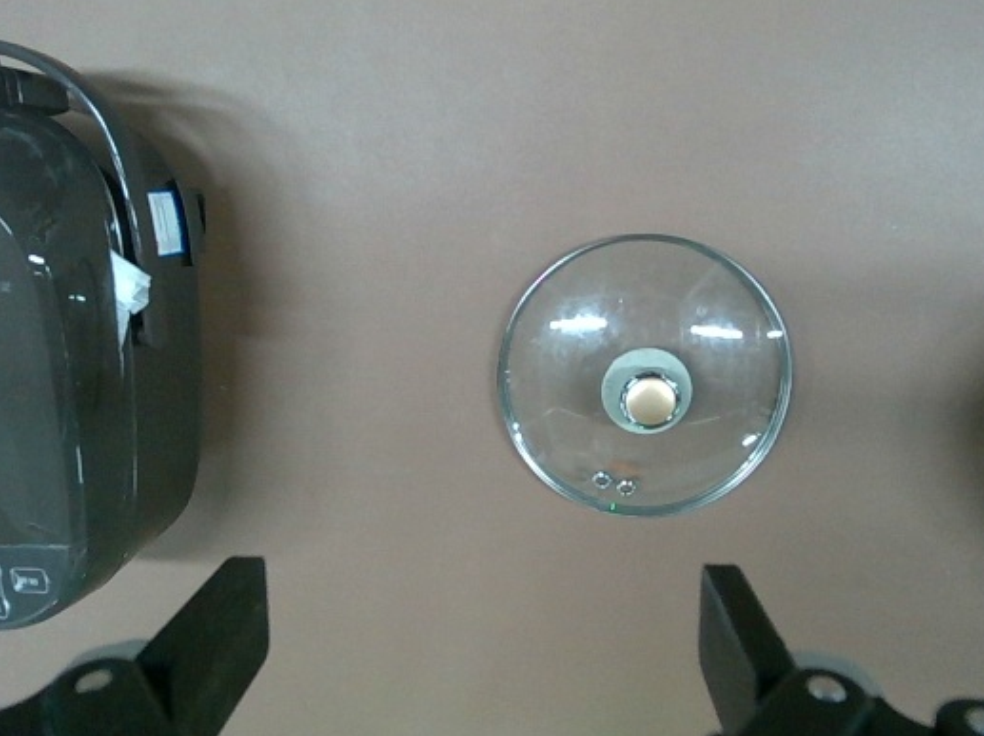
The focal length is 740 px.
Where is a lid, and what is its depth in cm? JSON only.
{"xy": [646, 354], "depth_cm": 57.9}
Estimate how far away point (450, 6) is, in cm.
56.5
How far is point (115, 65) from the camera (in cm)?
58.4
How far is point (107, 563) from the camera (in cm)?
49.3
